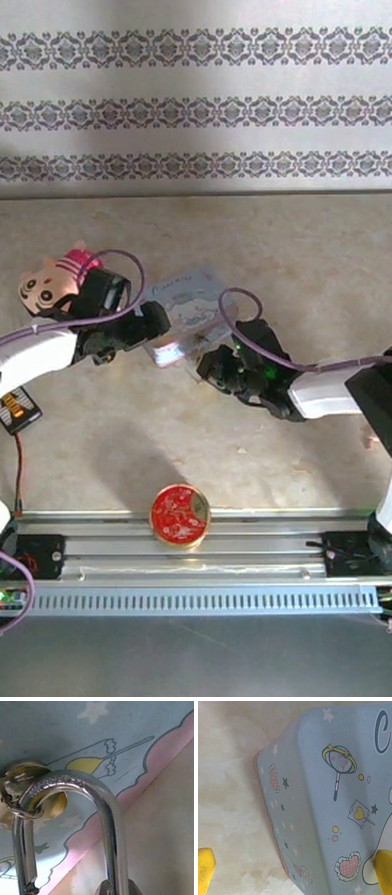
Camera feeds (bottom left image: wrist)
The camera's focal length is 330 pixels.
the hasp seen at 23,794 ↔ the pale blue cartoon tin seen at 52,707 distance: 0.02 m.
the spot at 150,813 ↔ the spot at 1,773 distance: 0.05 m.
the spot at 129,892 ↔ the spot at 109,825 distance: 0.02 m.
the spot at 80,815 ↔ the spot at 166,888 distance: 0.04 m.
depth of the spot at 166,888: 0.10 m.
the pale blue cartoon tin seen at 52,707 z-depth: 0.07 m.
